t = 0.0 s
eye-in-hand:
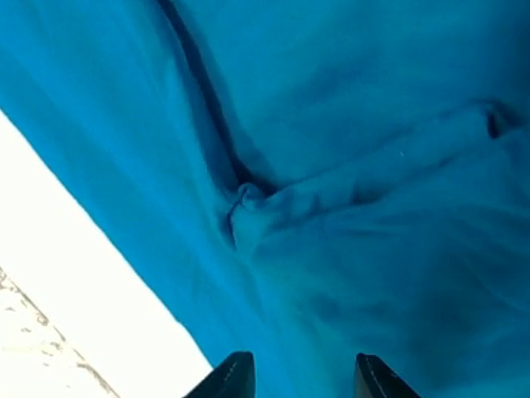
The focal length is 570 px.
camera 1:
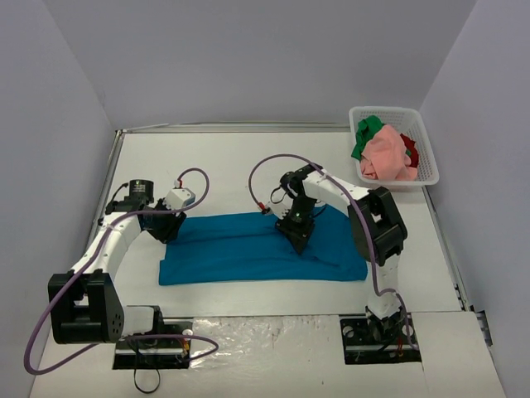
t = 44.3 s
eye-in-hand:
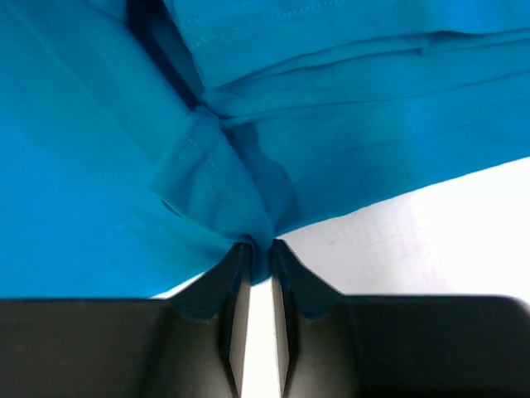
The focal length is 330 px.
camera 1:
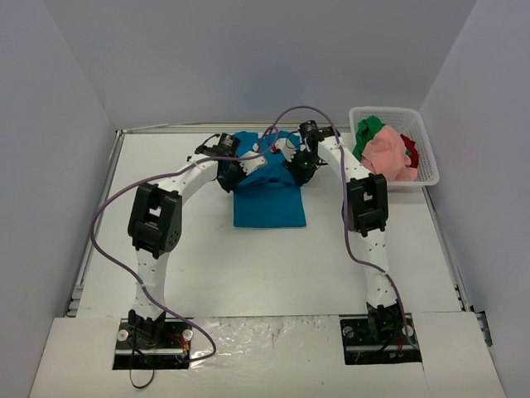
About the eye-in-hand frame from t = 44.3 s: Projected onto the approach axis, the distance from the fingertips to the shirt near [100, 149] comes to 3cm.
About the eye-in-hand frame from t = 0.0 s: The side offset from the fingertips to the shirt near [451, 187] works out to 3cm right.
